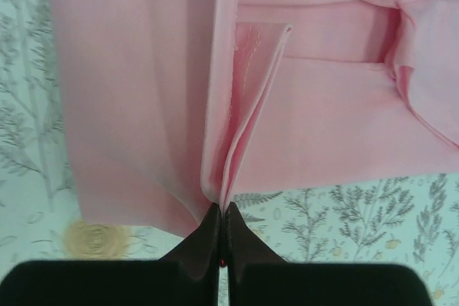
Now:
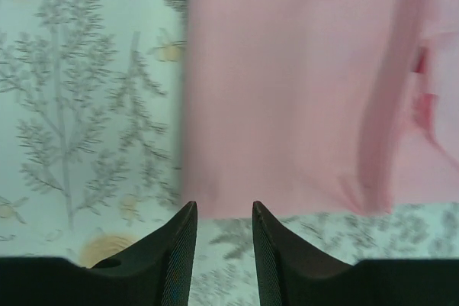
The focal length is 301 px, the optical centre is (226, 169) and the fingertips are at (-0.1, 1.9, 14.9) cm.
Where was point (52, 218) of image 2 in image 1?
[32, 201]
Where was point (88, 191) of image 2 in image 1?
[67, 172]
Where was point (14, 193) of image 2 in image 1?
out of view
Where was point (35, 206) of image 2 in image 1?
[13, 189]
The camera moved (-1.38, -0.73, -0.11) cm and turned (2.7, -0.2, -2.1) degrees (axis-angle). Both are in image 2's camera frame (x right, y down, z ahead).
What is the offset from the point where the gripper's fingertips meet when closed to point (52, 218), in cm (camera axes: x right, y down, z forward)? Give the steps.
In image 1: (32, 201)
Lens distortion: small
Corrected for the turn = (32, 201) rotated by (-2.7, 0.2, 2.1) degrees = (31, 208)
Parallax in x = 31 − 52 = -21 px
Pixels from centre = 31 − 226 = -195 px
Depth = (focal length × move right − pixels from centre × move ahead) / parallax = (301 × (-1.38) − (-195) × (-0.11)) / (-21) = (-415.38 − 21.45) / (-21) = -436.83 / (-21) = 20.8 cm
Right of the camera ≈ -12.2 cm
Down from the camera ≈ 3.4 cm
Offset = (right, down, depth) − fingertips = (-12.2, 3.4, 20.8) − (-0.1, 1.9, 14.9) = (-12.1, 1.5, 5.9) cm
Between the fingers? no
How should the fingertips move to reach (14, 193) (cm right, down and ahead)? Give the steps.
In image 1: out of view, so can't triangulate
Estimated depth ≈ 18.9 cm
Right of the camera ≈ -13.5 cm
Down from the camera ≈ 1.5 cm
Offset = (right, down, depth) − fingertips = (-13.5, 1.5, 18.9) − (-0.1, 1.9, 14.9) = (-13.4, -0.4, 4.0) cm
Between the fingers? no
